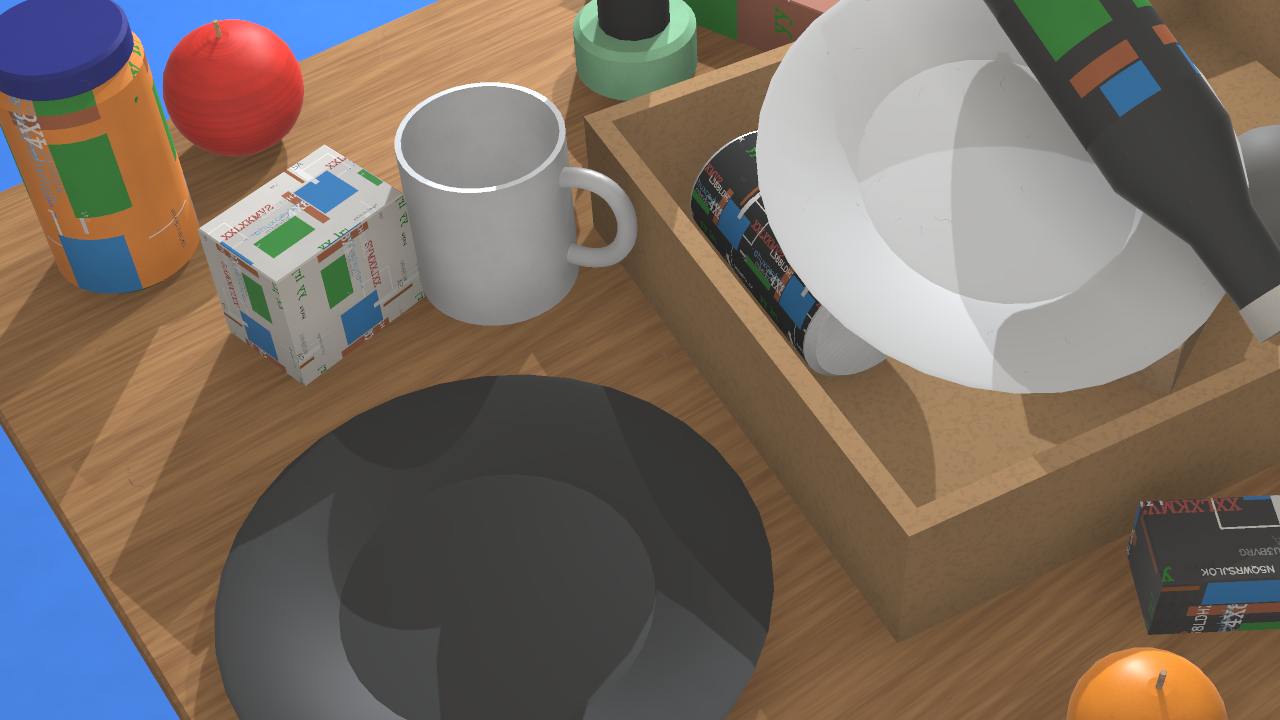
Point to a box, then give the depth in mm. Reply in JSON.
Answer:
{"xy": [313, 263], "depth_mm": 813}

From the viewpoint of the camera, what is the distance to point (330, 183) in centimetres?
84.7

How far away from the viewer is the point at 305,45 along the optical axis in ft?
7.60

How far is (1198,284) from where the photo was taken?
787 mm

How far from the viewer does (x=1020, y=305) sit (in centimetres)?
78.8

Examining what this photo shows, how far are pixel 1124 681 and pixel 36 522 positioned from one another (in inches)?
54.48

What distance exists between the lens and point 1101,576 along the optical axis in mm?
754

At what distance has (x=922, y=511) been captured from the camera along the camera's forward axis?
2.259ft

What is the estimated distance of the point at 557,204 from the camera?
844mm

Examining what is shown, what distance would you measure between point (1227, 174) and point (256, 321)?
45.9 centimetres

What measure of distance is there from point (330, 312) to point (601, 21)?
0.25 metres

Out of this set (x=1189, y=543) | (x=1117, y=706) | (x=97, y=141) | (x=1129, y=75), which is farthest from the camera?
(x=97, y=141)

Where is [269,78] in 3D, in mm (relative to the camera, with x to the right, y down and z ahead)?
(-200, -152, 934)

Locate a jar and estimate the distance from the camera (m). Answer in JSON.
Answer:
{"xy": [93, 145], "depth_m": 0.828}

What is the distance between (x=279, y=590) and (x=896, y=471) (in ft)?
0.93

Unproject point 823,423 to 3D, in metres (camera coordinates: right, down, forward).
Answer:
(0.077, 0.027, 0.723)

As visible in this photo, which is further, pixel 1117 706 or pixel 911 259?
pixel 911 259

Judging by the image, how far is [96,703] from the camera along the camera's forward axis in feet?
5.34

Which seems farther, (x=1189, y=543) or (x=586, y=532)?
(x=586, y=532)
